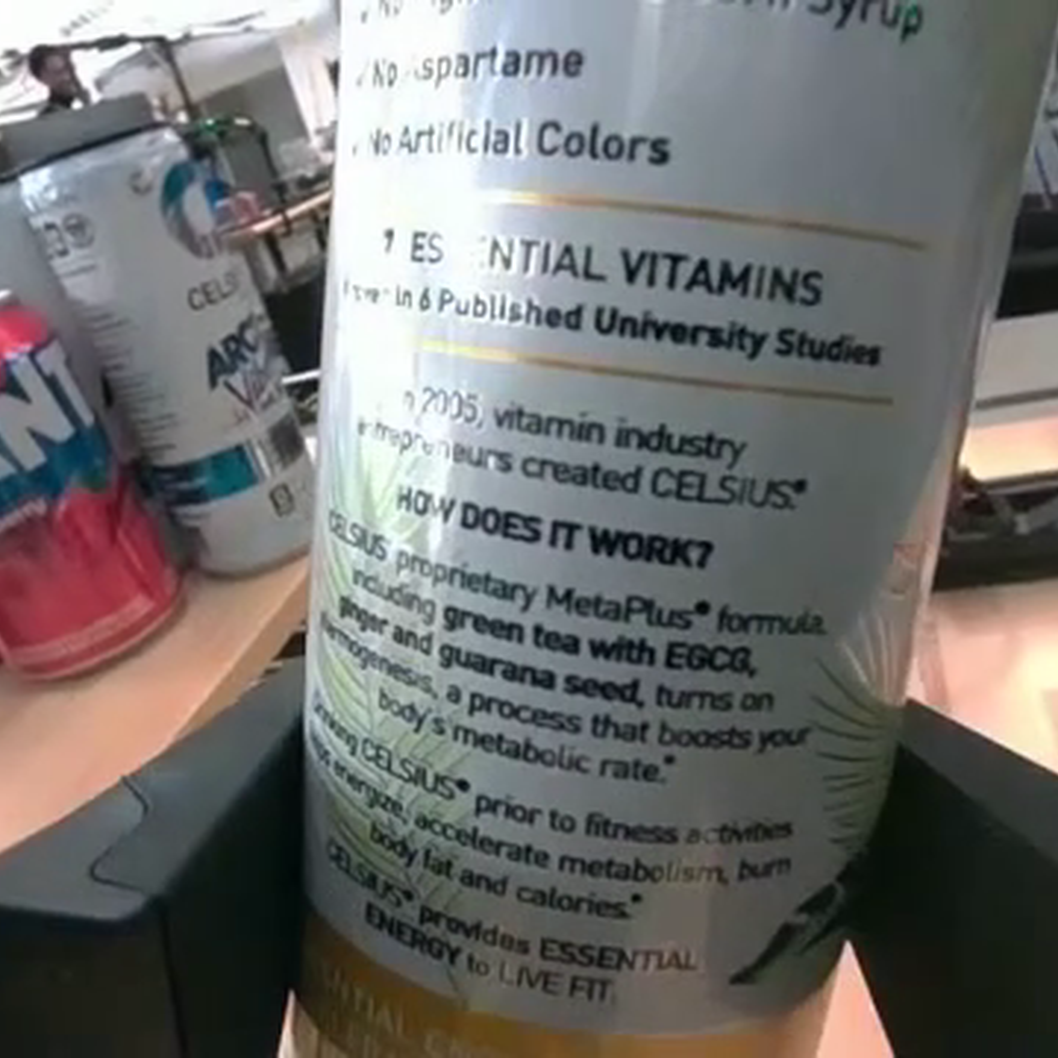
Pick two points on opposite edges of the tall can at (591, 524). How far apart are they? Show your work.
Physical span ≈ 4.6 cm
Opposite edges: (321, 510), (929, 543)
Span in the image = √((929 - 321)² + (543 - 510)²) = 609 px
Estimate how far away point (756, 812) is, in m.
0.069
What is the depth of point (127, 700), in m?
0.300
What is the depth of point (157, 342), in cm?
31.7
